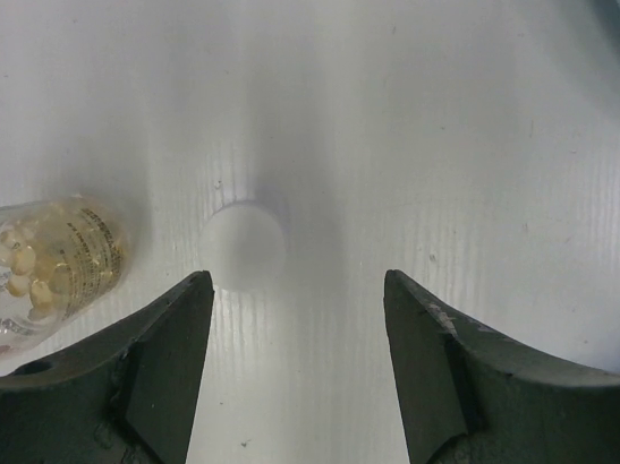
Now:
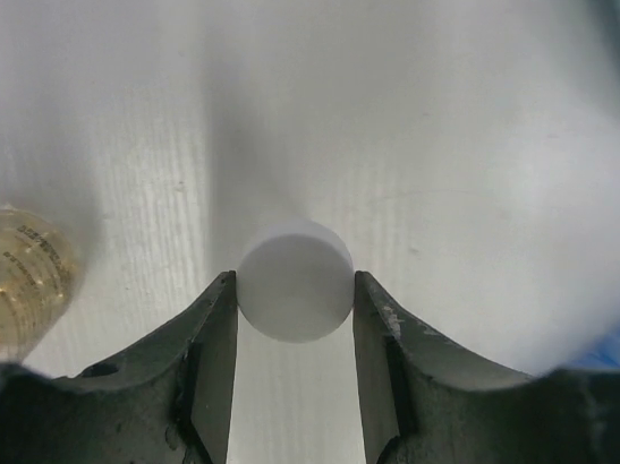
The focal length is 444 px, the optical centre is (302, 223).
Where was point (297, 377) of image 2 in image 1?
[317, 370]
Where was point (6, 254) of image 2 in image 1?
[72, 232]
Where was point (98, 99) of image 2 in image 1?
[155, 107]
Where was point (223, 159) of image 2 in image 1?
[258, 162]
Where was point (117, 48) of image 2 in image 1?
[173, 65]
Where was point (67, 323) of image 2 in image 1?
[118, 300]
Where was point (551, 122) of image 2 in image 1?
[576, 138]
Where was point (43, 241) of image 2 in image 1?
[102, 224]
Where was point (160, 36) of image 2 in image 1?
[209, 55]
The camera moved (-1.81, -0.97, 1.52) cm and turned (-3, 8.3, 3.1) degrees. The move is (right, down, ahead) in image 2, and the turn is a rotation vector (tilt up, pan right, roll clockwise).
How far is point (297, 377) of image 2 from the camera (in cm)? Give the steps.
Match in image 1: (317, 370)
Lens distortion: small
Corrected for the turn = (317, 370) rotated by (3, -8.3, -3.1) degrees = (260, 346)
Shift in x = 260 - 297 = -37 px
Pixels from centre = 260 - 302 = -42 px
Depth = (focal length · move right - pixels from centre · move ahead) / shift = (444 · (-1.81) - (-42) · 1.52) / (-37) = (-803.64 - (-63.84)) / (-37) = -739.8 / (-37) = 20.0 cm
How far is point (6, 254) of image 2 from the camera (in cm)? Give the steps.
Match in image 1: (72, 232)
Lens distortion: small
Corrected for the turn = (72, 232) rotated by (3, -8.3, -3.1) degrees = (-16, 224)
Shift in y = 224 - 254 = -30 px
Pixels from centre = 224 - 223 = 1 px
Depth = (focal length · move down - pixels from centre · move ahead) / shift = (444 · (-0.97) - 1 · 1.52) / (-30) = (-430.68 - 1.52) / (-30) = -432.2 / (-30) = 14.4 cm
